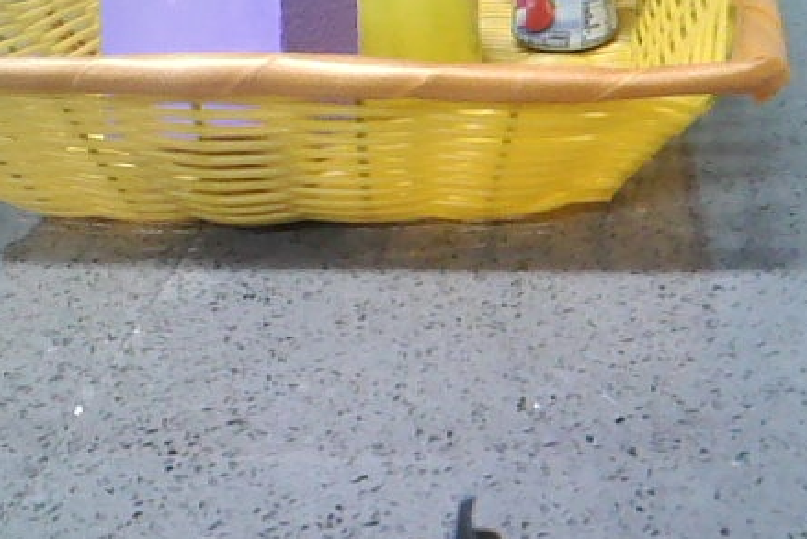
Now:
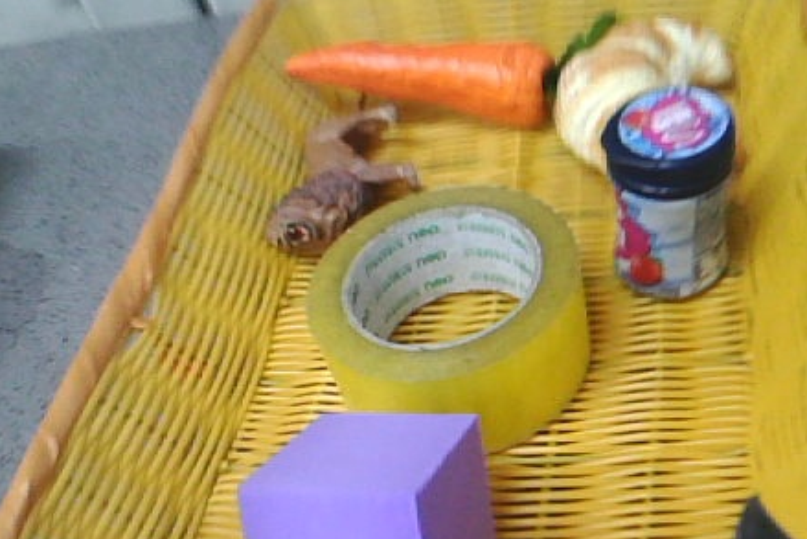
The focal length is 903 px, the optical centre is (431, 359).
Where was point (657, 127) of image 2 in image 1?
out of view
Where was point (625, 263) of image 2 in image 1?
[521, 13]
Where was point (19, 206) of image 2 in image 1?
out of view
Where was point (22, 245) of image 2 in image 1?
out of view
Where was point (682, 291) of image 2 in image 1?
[572, 39]
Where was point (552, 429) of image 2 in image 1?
hidden
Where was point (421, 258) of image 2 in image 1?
out of view
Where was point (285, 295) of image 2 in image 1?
hidden
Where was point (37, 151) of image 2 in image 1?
out of view
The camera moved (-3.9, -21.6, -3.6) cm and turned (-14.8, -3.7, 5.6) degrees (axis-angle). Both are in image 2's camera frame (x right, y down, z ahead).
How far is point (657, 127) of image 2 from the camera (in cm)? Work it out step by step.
Same point in image 1: out of view, so can't triangulate
Estimated depth: about 34.2 cm
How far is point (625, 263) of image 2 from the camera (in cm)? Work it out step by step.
Same point in image 1: (521, 13)
Lens distortion: small
Without the rotation = (521, 13) rotated by (14.8, 3.7, -5.6) degrees = (546, -308)
Disparity in y = -308 - 263 = -571 px
Pixels from centre = -308 - 359 = -667 px
Depth = (focal length * move down - pixels from centre * move ahead) / disparity = (903 * (-21.6) - (-667) * (-3.6)) / (-571) = (-19504.8 - 2401.2) / (-571) = -21906 / (-571) = 38.4 cm
